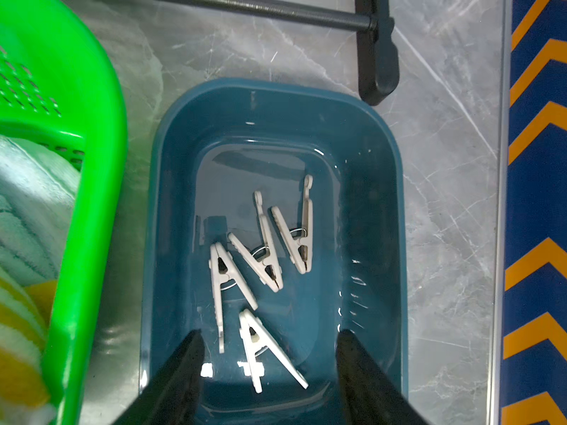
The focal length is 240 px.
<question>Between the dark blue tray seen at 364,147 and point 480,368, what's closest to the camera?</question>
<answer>dark blue tray seen at 364,147</answer>
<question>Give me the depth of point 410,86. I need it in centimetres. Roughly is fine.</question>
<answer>27</answer>
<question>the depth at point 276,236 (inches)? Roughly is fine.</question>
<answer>8</answer>
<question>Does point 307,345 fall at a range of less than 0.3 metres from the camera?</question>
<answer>Yes.</answer>
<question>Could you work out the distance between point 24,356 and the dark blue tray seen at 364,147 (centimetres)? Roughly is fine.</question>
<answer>22</answer>
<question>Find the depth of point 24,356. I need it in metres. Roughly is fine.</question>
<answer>0.09</answer>
